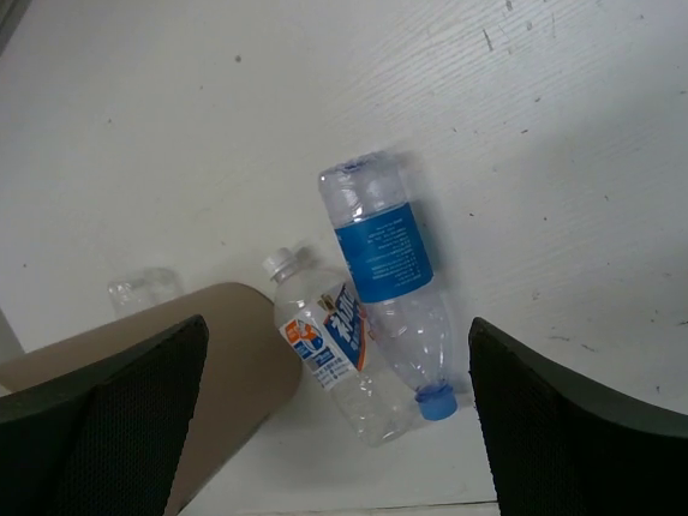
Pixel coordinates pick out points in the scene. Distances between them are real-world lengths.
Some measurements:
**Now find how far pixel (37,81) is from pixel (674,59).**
Around 67.9 centimeters, point to point.

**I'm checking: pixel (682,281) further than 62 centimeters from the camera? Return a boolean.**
False

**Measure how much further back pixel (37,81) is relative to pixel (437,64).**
Just about 25.2 centimeters.

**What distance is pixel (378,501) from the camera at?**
51.2 centimeters or so.

